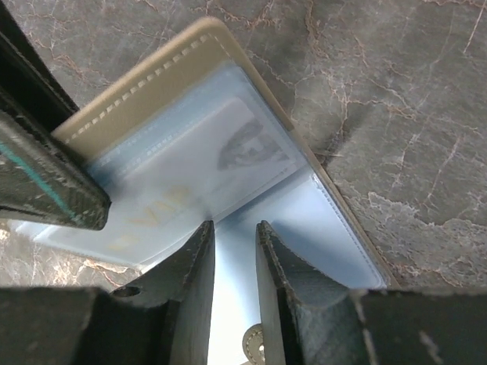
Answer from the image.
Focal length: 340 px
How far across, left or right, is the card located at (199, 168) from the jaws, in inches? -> left: 0.5
